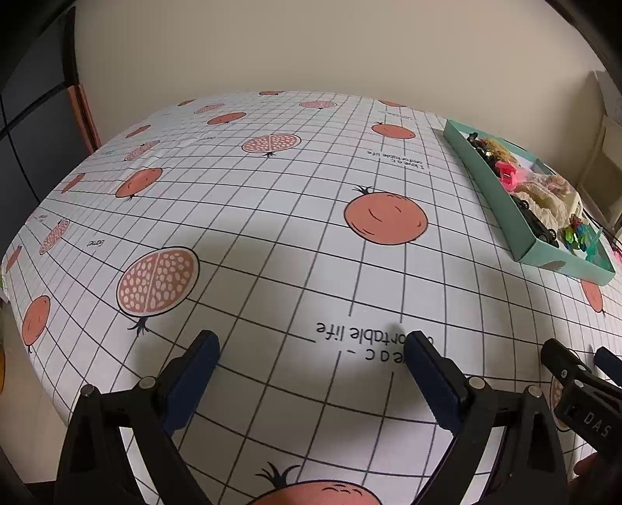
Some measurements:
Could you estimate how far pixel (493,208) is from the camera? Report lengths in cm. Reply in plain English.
Pixel (493,208) is at a depth of 18.8 cm.
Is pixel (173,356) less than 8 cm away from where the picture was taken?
No
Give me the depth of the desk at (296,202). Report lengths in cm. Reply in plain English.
The range from the camera to the desk at (296,202) is 18.8 cm.
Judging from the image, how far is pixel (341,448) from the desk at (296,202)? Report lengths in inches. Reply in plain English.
Straight-line distance, pixel (341,448) to the desk at (296,202): 6.7 in.
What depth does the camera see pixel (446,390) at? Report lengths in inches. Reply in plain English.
Relative to the camera, pixel (446,390) sits at a depth of 2.6 in.
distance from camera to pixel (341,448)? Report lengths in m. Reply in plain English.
The depth of pixel (341,448) is 0.085 m.
